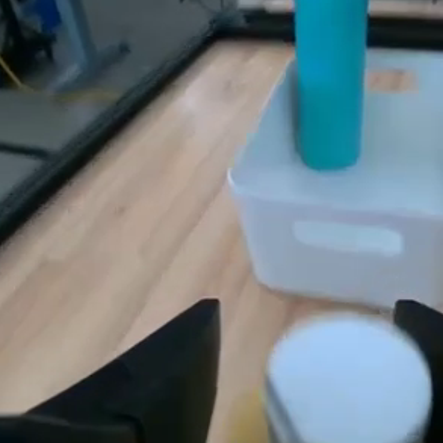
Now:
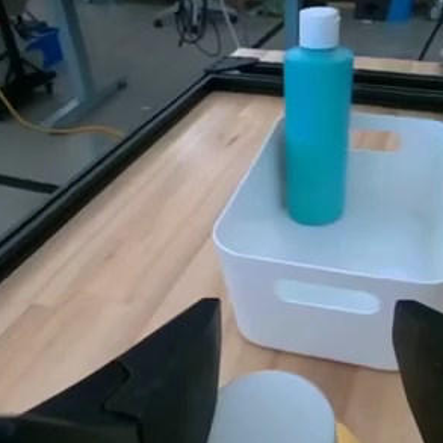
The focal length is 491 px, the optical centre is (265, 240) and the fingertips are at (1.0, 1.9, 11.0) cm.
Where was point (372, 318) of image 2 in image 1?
[396, 258]
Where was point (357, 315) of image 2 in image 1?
[380, 255]
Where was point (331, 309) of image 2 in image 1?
[353, 250]
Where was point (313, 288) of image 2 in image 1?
[334, 228]
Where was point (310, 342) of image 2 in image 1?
[332, 282]
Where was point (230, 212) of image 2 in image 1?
[245, 156]
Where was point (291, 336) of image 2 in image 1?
[311, 277]
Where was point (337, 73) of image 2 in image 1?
[352, 6]
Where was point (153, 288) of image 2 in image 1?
[167, 238]
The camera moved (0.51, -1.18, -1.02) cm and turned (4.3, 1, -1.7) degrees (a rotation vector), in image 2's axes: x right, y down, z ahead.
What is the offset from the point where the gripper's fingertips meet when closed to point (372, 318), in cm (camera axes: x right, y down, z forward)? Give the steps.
Same point in image 1: (396, 258)
Lens distortion: small
Corrected for the turn = (396, 258) rotated by (-4.3, -1, 1.7) degrees = (386, 299)
Shift in y = 299 - 318 = -19 px
Pixels from centre = 299 - 240 = 59 px
Depth = (focal length · move down - pixels from centre · move ahead) / shift = (491 · (-1.18) - 59 · (-1.02)) / (-19) = (-579.38 - (-60.18)) / (-19) = -519.2 / (-19) = 27.3 cm
Right of the camera = (x - centre x) · depth / focal length = (372 - 265) · 27.3 / 491 = 5.9 cm
Down from the camera = (y - centre y) · depth / focal length = (318 - 240) · 27.3 / 491 = 4.3 cm
From the fingertips = (right, down, depth) - fingertips = (5.9, 4.3, 27.3) - (1.0, 1.9, 11.0) = (4.9, 2.4, 16.3) cm
Is that point where the fingertips would close? no
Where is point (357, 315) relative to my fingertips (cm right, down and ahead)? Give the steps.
Same point in image 1: (380, 255)
Lens distortion: small
Corrected for the turn = (380, 255) rotated by (-4.3, -1, 1.7) degrees = (371, 295)
Shift in y = 295 - 315 = -20 px
Pixels from centre = 295 - 240 = 55 px
Depth = (focal length · move down - pixels from centre · move ahead) / shift = (491 · (-1.18) - 55 · (-1.02)) / (-20) = (-579.38 - (-56.1)) / (-20) = -523.28 / (-20) = 26.2 cm
Right of the camera = (x - centre x) · depth / focal length = (357 - 265) · 26.2 / 491 = 4.9 cm
Down from the camera = (y - centre y) · depth / focal length = (315 - 240) · 26.2 / 491 = 4.0 cm
From the fingertips = (right, down, depth) - fingertips = (4.9, 4.0, 26.2) - (1.0, 1.9, 11.0) = (3.9, 2.1, 15.2) cm
Is that point where the fingertips would close? no
